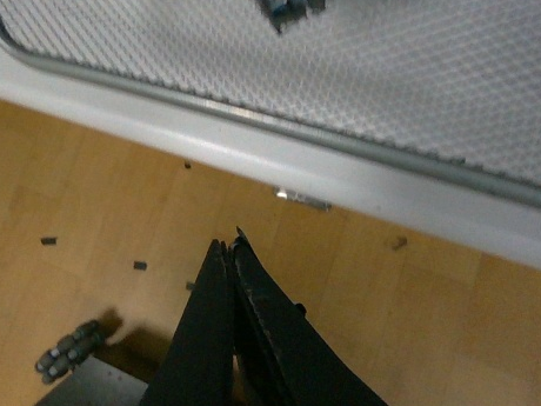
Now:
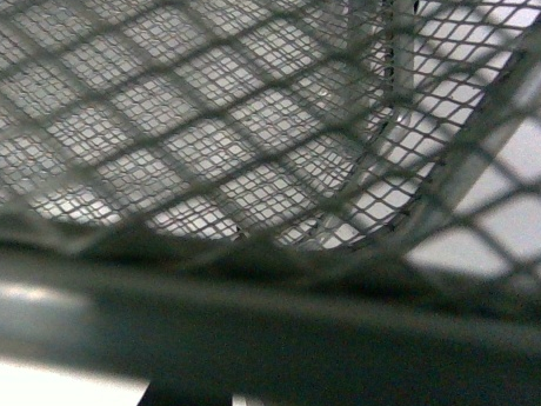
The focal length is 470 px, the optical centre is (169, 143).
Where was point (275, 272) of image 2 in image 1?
on the gripper
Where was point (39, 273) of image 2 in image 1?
moved
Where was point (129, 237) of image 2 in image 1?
moved
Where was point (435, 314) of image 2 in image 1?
on the gripper
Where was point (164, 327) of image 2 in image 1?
moved
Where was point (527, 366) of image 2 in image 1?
on the gripper
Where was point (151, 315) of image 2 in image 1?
moved
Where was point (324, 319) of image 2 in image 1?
on the gripper
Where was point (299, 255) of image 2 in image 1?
on the gripper
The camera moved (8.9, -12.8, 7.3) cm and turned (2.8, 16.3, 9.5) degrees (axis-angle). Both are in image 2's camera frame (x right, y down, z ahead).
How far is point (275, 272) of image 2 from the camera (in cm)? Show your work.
Same point in image 1: it moves with the camera, so can't triangulate
Depth by eye ≈ 5.9 cm
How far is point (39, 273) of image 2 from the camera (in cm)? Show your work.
Same point in image 1: it moved, so can't triangulate
Depth by eye ≈ 5.8 cm
